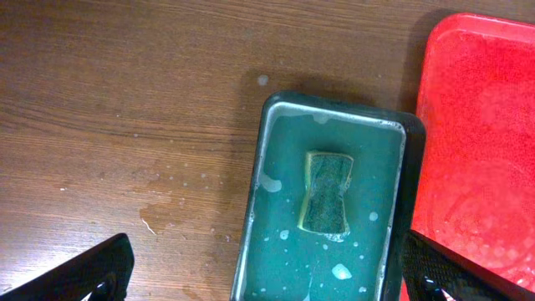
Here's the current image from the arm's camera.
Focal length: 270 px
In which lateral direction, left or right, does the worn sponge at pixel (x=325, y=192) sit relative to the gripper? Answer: From what I can see, right.
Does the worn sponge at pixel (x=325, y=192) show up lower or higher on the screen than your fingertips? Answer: The worn sponge at pixel (x=325, y=192) is higher in the 2D image.
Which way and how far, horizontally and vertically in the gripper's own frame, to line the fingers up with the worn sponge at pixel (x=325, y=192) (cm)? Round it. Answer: It's 7 cm right and 11 cm down in the gripper's frame.
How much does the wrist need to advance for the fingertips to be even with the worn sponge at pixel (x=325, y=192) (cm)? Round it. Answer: 20 cm or so.
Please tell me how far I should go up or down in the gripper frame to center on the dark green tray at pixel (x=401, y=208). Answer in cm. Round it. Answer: You'd move 13 cm down.
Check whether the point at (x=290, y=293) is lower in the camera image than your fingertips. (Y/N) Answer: Y.
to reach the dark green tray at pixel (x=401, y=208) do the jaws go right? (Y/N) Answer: Y
